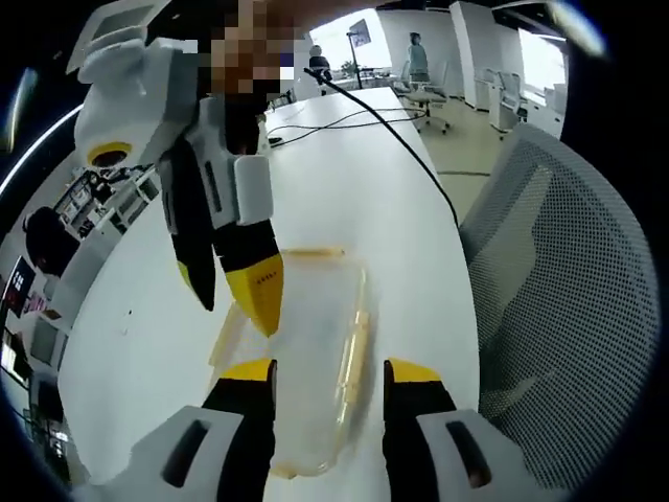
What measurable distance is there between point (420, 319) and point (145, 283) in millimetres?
526

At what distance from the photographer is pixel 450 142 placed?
2206 mm

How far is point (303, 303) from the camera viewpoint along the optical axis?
24.8 centimetres

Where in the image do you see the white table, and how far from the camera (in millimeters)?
[355, 178], 400 millimeters

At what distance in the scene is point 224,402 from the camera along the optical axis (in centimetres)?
6.2

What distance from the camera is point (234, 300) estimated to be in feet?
0.895

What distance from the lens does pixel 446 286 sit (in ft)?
0.716

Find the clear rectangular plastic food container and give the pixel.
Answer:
[314,356]

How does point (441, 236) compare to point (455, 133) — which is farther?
point (455, 133)

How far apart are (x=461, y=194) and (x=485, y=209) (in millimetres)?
1730

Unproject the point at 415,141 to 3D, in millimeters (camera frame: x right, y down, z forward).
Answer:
(211, -293, 469)

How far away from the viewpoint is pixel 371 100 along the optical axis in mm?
906

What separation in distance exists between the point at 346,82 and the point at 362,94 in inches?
86.05

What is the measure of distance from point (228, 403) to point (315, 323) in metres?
0.168

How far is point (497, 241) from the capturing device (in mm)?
209

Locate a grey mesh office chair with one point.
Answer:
(564, 292)

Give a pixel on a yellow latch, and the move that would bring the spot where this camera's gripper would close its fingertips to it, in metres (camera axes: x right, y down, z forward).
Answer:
(353, 345), offset (0.025, 0.034, 0.079)

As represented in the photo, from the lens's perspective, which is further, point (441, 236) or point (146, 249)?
point (146, 249)

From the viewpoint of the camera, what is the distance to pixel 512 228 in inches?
7.10

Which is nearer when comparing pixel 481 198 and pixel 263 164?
pixel 263 164

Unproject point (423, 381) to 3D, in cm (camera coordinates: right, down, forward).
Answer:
(4.0, 5.2, 7.8)
